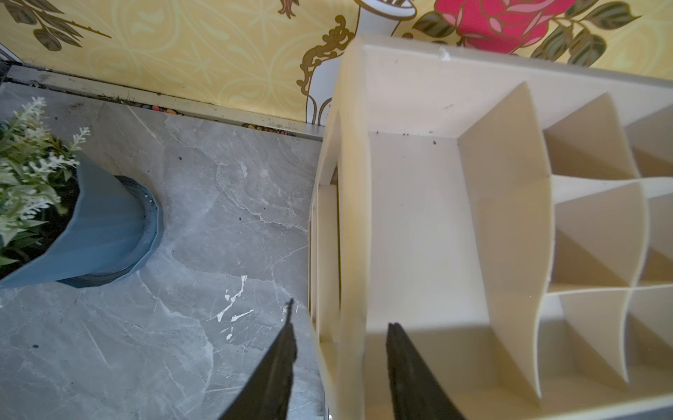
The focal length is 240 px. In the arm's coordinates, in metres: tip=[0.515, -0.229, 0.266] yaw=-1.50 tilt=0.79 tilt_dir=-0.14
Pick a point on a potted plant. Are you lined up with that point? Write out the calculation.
Potted plant: at (80, 217)
Spot straight below the gripper: (338, 336)
Offset right in the image ~ -0.199 m
Offset up in the image ~ 0.068 m
Image right, in the arm's axes = (cos(yaw), sin(yaw)) = (cos(-1.50), sin(-1.50)) = (0.071, -0.997)
Image up, in the arm's axes = (-sin(yaw), cos(yaw)) = (0.997, 0.071)
Move = offset right * image right + offset up * image up = -0.199 * (0.071, -0.997) + 0.068 * (0.997, 0.071) = (0.054, 0.203) m
Goal = tip + move = (0.515, -0.229) + (0.054, 0.203) = (0.569, -0.026) m
Length of the move = sqrt(0.054**2 + 0.203**2) = 0.210 m
Lined up (within 0.02 m)? 0.210 >= 0.02, so no
